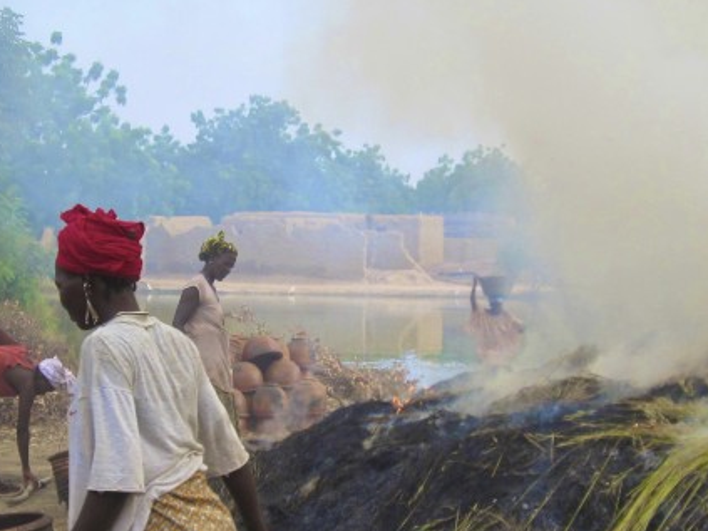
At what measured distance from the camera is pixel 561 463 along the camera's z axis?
273 inches

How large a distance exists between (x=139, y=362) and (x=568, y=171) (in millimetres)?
7089

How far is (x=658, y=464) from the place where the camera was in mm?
6470

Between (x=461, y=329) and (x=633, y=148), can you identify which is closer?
(x=633, y=148)

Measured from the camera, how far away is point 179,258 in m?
42.9

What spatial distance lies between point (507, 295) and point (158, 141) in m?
47.0

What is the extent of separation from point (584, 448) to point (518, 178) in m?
4.89

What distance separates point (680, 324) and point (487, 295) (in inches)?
158

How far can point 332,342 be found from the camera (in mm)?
24932

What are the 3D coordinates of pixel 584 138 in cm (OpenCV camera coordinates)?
(154, -85, 1025)

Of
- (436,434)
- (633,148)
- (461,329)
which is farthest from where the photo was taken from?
(461,329)

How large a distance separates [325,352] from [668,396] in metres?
9.66

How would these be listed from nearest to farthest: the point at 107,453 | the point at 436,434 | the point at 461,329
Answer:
the point at 107,453
the point at 436,434
the point at 461,329

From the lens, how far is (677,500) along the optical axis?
608 centimetres

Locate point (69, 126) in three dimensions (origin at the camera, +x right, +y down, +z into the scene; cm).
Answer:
(-834, -406, 4408)

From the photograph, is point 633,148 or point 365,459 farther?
point 633,148

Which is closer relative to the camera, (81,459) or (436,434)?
(81,459)

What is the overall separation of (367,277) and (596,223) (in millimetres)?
33346

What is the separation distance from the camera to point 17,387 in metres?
11.4

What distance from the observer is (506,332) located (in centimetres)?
1237

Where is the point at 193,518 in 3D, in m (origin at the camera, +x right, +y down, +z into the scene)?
(-0.39, 0.62, 3.66)

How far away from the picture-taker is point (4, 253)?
850 inches

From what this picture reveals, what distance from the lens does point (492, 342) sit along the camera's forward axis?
41.2ft
